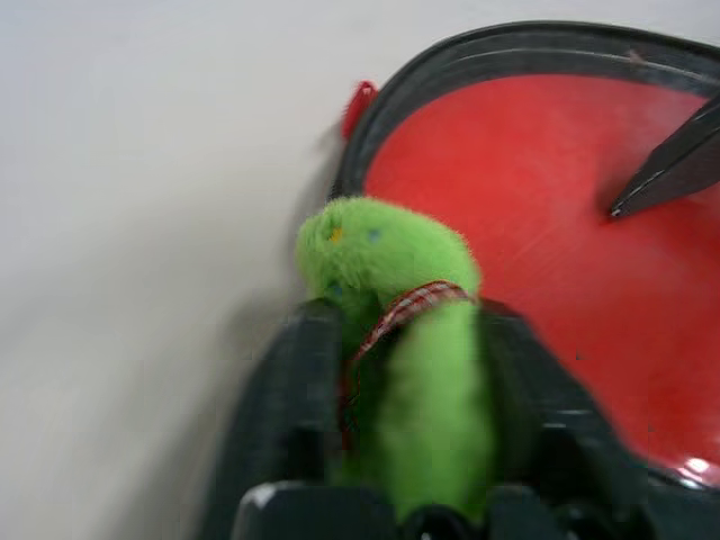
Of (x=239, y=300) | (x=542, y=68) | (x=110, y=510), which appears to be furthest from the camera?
(x=542, y=68)

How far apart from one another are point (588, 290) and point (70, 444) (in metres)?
0.15

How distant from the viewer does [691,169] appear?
0.12m

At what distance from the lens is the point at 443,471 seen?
0.07 metres

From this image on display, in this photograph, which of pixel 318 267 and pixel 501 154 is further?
pixel 501 154

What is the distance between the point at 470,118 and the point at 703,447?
12.3cm

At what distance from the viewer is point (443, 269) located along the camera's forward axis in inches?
3.44

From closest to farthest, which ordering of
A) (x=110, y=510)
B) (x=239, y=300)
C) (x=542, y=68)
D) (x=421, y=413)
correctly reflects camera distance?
(x=421, y=413)
(x=110, y=510)
(x=239, y=300)
(x=542, y=68)

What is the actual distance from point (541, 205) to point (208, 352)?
113 millimetres

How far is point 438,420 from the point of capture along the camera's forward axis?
7.1 centimetres

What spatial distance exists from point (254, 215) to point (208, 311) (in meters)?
0.04

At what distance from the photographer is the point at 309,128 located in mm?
173

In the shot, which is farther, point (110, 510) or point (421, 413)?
point (110, 510)

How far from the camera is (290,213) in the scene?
0.496ft

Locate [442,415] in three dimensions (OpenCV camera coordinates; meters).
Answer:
(0.013, 0.023, 0.071)

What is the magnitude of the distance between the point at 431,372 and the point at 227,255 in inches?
3.48

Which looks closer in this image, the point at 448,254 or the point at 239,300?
the point at 448,254

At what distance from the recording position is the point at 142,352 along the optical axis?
122mm

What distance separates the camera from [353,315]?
9.3 centimetres

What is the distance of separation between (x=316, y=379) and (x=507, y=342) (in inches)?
1.41

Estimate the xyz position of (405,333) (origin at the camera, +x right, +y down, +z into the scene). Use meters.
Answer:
(0.008, 0.011, 0.082)

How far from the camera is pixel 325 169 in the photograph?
0.528 ft

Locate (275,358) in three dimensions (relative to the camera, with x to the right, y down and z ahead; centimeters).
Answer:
(-1.4, 1.5, 7.5)
